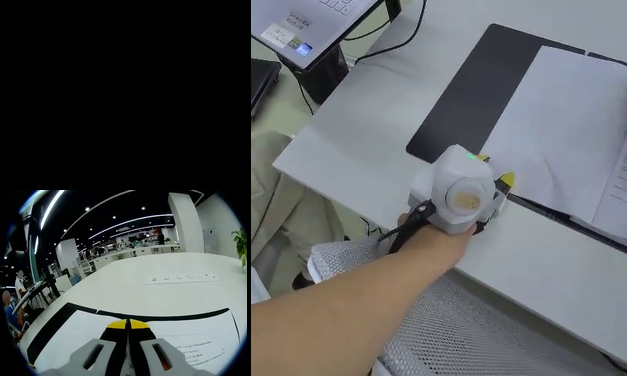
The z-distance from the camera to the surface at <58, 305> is 26.1cm.
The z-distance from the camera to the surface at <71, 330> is 12.9cm.
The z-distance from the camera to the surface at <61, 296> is 36.0cm.
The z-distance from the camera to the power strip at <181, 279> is 21.0cm.
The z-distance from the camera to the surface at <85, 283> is 42.3cm.
